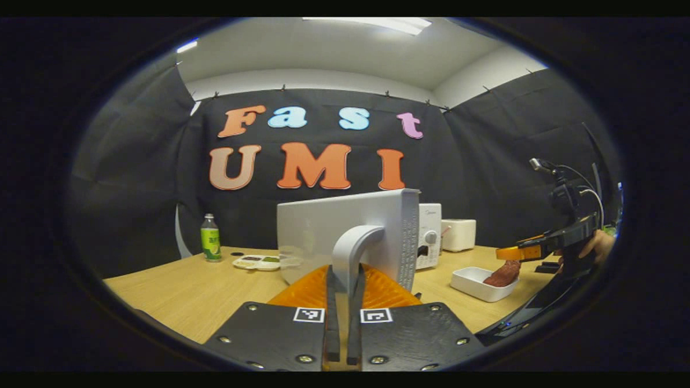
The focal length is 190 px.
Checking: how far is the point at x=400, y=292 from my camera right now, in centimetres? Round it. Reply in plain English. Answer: From the lens, the point at x=400, y=292 is about 9 centimetres away.
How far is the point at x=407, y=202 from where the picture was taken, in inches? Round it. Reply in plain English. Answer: The point at x=407, y=202 lies at roughly 5 inches from the camera.
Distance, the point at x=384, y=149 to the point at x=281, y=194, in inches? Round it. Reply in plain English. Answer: A string stretched from the point at x=384, y=149 to the point at x=281, y=194 would measure 25 inches.
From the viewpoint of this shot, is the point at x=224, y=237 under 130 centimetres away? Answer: Yes.
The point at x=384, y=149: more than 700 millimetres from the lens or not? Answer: Yes.
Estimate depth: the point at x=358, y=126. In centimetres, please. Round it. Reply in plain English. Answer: From the lens, the point at x=358, y=126 is about 102 centimetres away.
